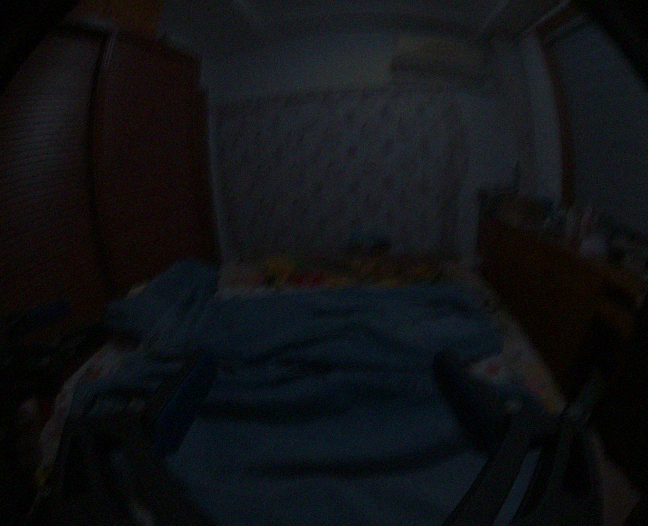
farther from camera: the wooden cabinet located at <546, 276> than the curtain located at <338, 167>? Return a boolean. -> false
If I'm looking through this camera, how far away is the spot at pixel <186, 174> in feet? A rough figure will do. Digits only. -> 4
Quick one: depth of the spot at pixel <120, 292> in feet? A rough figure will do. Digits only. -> 3
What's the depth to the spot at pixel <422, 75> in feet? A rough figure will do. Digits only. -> 6
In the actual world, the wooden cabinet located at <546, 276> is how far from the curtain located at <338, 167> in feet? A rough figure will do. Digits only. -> 6
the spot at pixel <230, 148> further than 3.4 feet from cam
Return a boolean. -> true
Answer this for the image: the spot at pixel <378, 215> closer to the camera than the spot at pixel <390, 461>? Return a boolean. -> false
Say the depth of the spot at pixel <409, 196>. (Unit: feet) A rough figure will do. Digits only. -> 7
